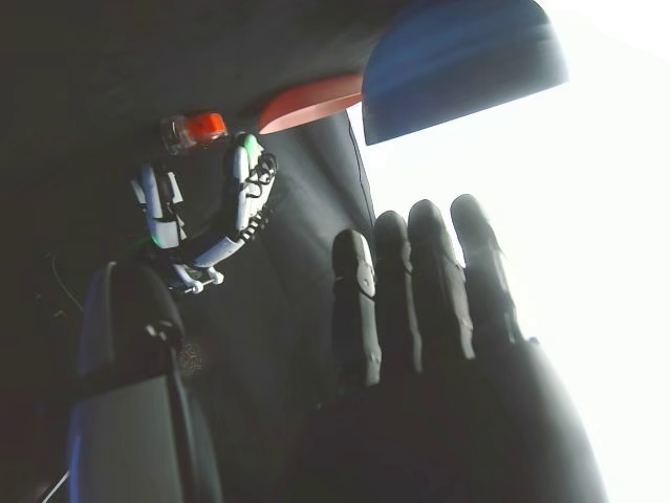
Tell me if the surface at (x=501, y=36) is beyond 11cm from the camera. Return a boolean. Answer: True
